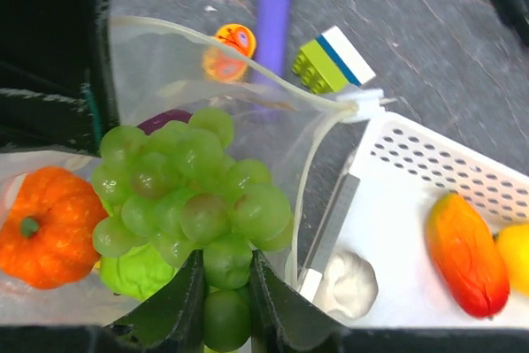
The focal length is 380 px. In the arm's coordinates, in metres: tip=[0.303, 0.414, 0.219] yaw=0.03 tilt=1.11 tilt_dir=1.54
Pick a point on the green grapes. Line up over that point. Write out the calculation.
Green grapes: pixel (191, 195)
Where the gripper would land: (228, 256)
Offset right in the picture ≈ -0.015 m
Offset up in the picture ≈ 0.019 m
Picture right, in the arm's axes = (cos(yaw), sin(yaw)) = (cos(0.03), sin(0.03)) = (1.000, 0.030)
Picture up, in the arm's axes = (-sin(yaw), cos(yaw)) = (-0.030, 1.000)
Move = offset right × picture right + offset up × picture up = -0.015 × (1.000, 0.030) + 0.019 × (-0.030, 1.000) = (-0.016, 0.019) m
New position = tip + move = (0.303, 0.414) + (-0.016, 0.019) = (0.287, 0.433) m
Length of the move = √((-0.016)² + 0.019²) = 0.025 m
Already lined up (within 0.02 m)? 0.025 ≥ 0.02, so no
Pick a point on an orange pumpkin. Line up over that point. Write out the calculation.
Orange pumpkin: pixel (48, 228)
Where the gripper would land: (228, 256)
Offset right in the picture ≈ -0.103 m
Offset up in the picture ≈ 0.027 m
Picture right, in the arm's axes = (cos(yaw), sin(yaw)) = (cos(0.03), sin(0.03)) = (1.000, 0.030)
Picture up, in the arm's axes = (-sin(yaw), cos(yaw)) = (-0.030, 1.000)
Move = offset right × picture right + offset up × picture up = -0.103 × (1.000, 0.030) + 0.027 × (-0.030, 1.000) = (-0.104, 0.024) m
New position = tip + move = (0.303, 0.414) + (-0.104, 0.024) = (0.199, 0.438) m
Length of the move = √((-0.104)² + 0.024²) = 0.107 m
Already lined up (within 0.02 m)? 0.107 ≥ 0.02, so no
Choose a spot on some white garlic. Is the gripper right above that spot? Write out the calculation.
White garlic: pixel (348, 283)
Where the gripper would land: (228, 256)
Offset right in the picture ≈ 0.129 m
Offset up in the picture ≈ -0.003 m
Picture right, in the arm's axes = (cos(yaw), sin(yaw)) = (cos(0.03), sin(0.03)) = (1.000, 0.030)
Picture up, in the arm's axes = (-sin(yaw), cos(yaw)) = (-0.030, 1.000)
Move = offset right × picture right + offset up × picture up = 0.129 × (1.000, 0.030) + (-0.003) × (-0.030, 1.000) = (0.129, 0.001) m
New position = tip + move = (0.303, 0.414) + (0.129, 0.001) = (0.432, 0.415) m
Length of the move = √(0.129² + 0.001²) = 0.129 m
Lined up (within 0.02 m)? 0.129 ≥ 0.02, so no
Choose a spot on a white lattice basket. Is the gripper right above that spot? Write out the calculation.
White lattice basket: pixel (479, 169)
Where the gripper would land: (228, 256)
Offset right in the picture ≈ 0.227 m
Offset up in the picture ≈ 0.090 m
Picture right, in the arm's axes = (cos(yaw), sin(yaw)) = (cos(0.03), sin(0.03)) = (1.000, 0.030)
Picture up, in the arm's axes = (-sin(yaw), cos(yaw)) = (-0.030, 1.000)
Move = offset right × picture right + offset up × picture up = 0.227 × (1.000, 0.030) + 0.090 × (-0.030, 1.000) = (0.224, 0.097) m
New position = tip + move = (0.303, 0.414) + (0.224, 0.097) = (0.527, 0.511) m
Length of the move = √(0.224² + 0.097²) = 0.244 m
Lined up (within 0.02 m)? 0.244 ≥ 0.02, so no
